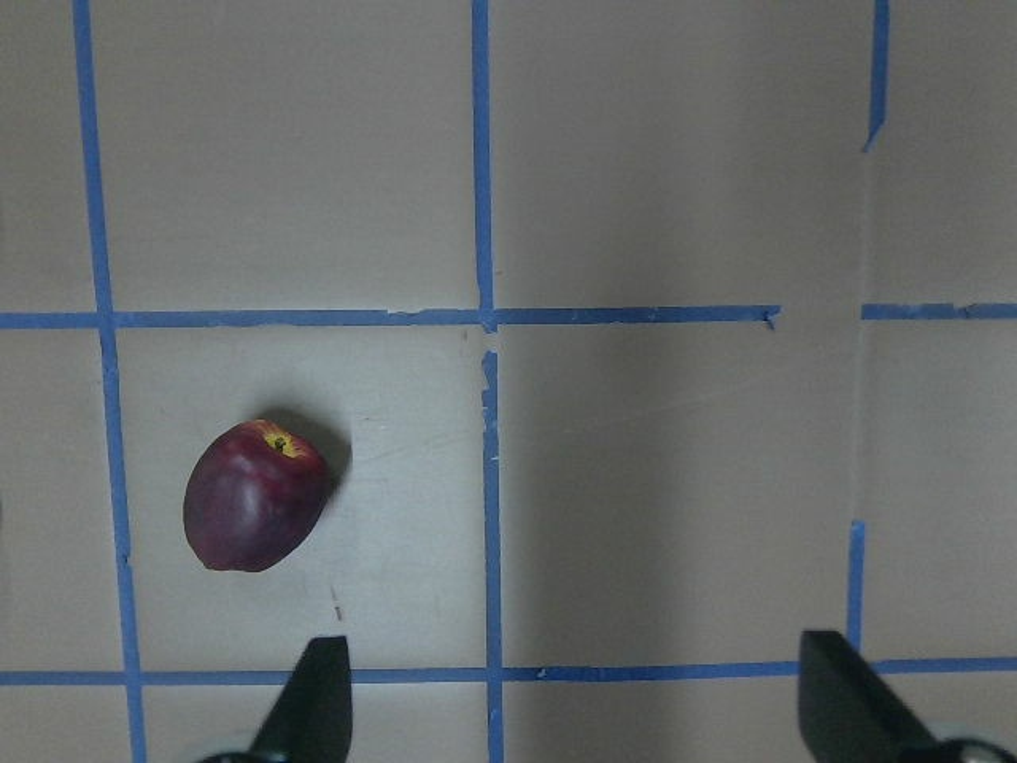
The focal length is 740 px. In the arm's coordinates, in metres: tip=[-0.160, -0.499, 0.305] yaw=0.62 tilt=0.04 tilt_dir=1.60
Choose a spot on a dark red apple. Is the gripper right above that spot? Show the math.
Dark red apple: pixel (259, 485)
Where the gripper would land: (526, 434)
Error right in the image ~ -0.150 m
Error up in the image ~ -0.016 m
Image right, in the arm's axes = (cos(yaw), sin(yaw)) = (cos(0.62), sin(0.62)) = (0.814, 0.581)
Image up, in the arm's axes = (-sin(yaw), cos(yaw)) = (-0.581, 0.814)
Move = error right * image right + error up * image up = -0.150 * (0.814, 0.581) + (-0.016) * (-0.581, 0.814) = (-0.113, -0.100) m
Target = tip + move = (-0.160, -0.499) + (-0.113, -0.100) = (-0.273, -0.599) m
Length of the move = sqrt((-0.113)**2 + (-0.100)**2) = 0.151 m
Lined up (within 0.02 m)? 0.151 >= 0.02, so no
